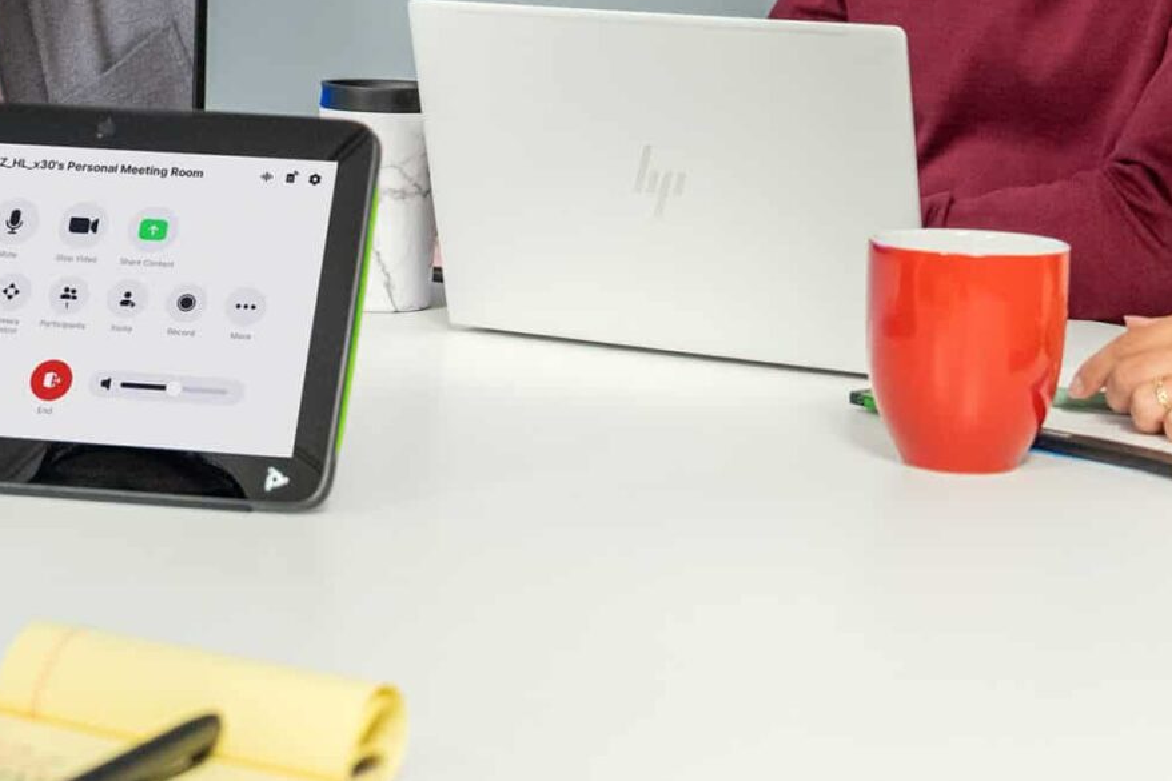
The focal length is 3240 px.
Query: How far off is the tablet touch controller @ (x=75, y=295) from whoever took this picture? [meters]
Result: 1.454 meters
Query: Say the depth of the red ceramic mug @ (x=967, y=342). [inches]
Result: 58.3 inches
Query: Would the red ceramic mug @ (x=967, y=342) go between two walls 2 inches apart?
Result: no
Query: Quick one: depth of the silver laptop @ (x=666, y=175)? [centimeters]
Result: 173.0 centimeters
